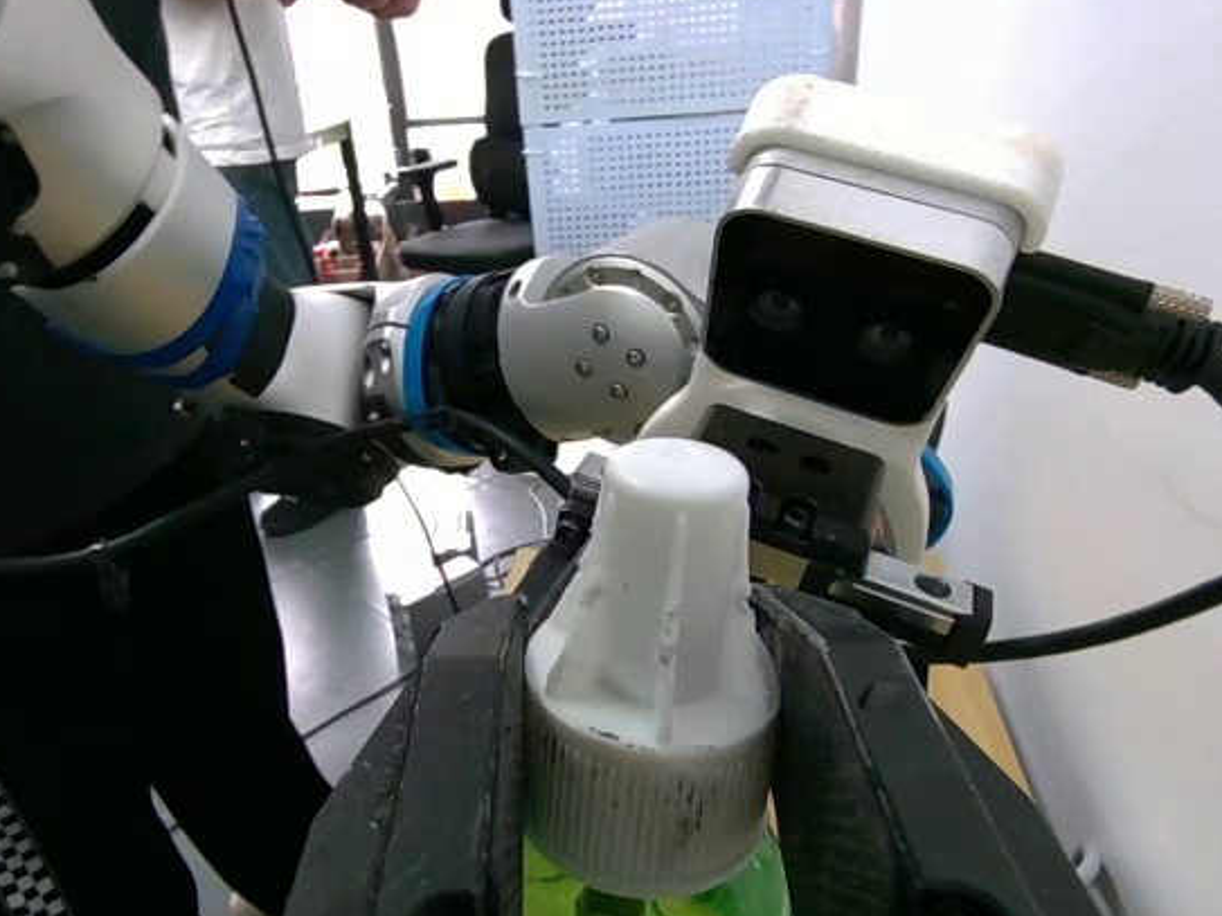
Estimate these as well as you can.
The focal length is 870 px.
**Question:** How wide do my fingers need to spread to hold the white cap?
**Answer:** The width of the white cap is 1.0 inches.

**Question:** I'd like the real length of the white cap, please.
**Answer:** The overall length of the white cap works out to 1.9 inches.

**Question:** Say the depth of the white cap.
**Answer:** The picture puts the white cap at a depth of 3.3 inches.

